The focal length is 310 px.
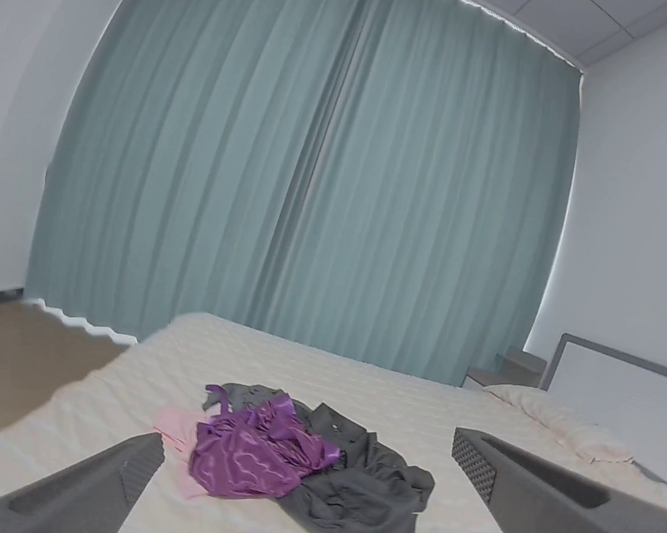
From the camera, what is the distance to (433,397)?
3.992ft

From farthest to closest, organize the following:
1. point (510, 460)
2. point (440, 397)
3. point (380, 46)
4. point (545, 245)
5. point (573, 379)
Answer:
1. point (545, 245)
2. point (380, 46)
3. point (573, 379)
4. point (440, 397)
5. point (510, 460)

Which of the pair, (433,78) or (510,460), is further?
(433,78)

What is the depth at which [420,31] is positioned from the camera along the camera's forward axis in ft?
5.598

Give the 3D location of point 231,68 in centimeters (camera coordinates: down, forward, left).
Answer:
(-116.9, 157.8, 57.1)

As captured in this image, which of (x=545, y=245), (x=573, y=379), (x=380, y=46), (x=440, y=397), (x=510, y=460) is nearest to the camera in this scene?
(x=510, y=460)

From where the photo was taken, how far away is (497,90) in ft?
5.860

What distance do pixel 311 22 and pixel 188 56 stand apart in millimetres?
768

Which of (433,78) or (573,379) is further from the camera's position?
(433,78)

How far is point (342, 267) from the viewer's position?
5.580ft

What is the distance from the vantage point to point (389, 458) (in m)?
0.547

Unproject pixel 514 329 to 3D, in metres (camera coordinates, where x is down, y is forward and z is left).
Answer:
(0.415, 1.945, -1.251)

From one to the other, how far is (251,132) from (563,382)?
2.261 meters

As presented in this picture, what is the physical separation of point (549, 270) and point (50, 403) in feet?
8.247

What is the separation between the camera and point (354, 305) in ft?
5.637

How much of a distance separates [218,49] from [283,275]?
56.10 inches

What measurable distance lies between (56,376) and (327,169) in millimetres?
1663

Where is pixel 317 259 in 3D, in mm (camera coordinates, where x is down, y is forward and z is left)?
(-38, 1683, 86)

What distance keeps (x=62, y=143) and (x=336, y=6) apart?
1918 mm

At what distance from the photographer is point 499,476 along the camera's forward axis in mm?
62

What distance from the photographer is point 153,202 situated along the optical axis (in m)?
1.563

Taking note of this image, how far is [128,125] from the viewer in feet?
4.976

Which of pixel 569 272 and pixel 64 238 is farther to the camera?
pixel 569 272
